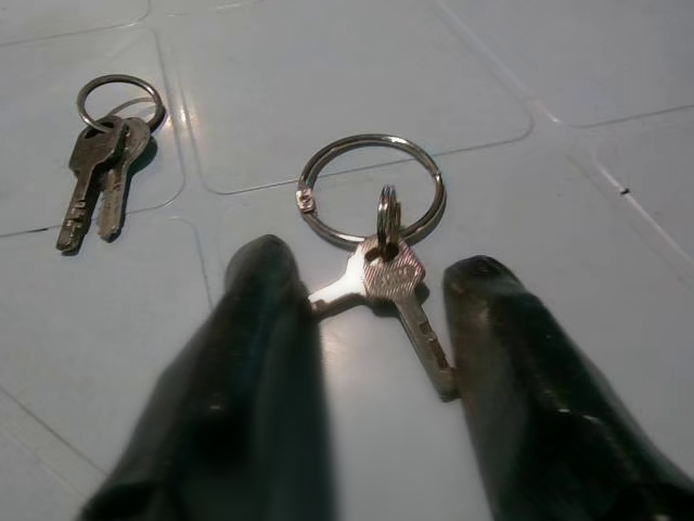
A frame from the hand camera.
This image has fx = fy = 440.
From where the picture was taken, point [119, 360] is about 10 cm away.
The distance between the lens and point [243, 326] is 7 cm.
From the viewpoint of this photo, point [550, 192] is 13 cm away.
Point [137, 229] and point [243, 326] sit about 7 cm from each other.
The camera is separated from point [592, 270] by 11 cm.
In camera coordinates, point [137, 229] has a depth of 13 cm.
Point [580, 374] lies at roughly 6 cm from the camera.
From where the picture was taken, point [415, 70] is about 16 cm away.
